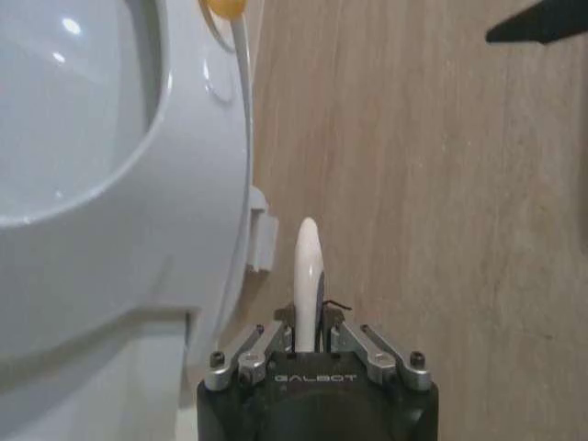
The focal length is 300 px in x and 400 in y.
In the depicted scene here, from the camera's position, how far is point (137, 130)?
0.28 meters

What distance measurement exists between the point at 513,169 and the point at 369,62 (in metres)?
0.29

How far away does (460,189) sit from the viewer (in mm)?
431

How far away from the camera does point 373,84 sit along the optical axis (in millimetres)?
559

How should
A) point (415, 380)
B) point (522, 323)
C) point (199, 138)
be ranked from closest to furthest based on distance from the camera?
point (415, 380), point (199, 138), point (522, 323)

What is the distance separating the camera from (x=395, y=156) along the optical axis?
50.6 centimetres

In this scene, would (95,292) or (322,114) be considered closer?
(95,292)

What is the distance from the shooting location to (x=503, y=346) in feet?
1.21

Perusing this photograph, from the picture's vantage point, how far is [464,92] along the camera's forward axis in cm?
45.0

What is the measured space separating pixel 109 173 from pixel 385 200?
0.40 meters

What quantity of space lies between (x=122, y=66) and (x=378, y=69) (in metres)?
0.44

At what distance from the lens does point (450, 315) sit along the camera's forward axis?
41.4 centimetres

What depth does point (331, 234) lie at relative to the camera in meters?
0.56

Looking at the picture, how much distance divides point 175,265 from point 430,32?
0.50 m

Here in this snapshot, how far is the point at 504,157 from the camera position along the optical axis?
0.40 metres

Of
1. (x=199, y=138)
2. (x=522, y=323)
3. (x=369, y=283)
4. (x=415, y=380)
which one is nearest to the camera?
(x=415, y=380)

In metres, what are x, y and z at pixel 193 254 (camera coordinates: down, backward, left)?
(0.019, -0.255, 0.088)

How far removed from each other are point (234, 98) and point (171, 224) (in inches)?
4.27

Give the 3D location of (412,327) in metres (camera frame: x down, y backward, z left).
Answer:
(0.114, -0.444, -0.173)

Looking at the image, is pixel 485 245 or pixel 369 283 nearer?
pixel 485 245

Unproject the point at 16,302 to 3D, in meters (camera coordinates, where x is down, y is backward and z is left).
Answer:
(0.035, -0.179, 0.168)

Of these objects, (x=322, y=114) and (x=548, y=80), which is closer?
(x=548, y=80)

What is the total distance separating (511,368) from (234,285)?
0.34 m
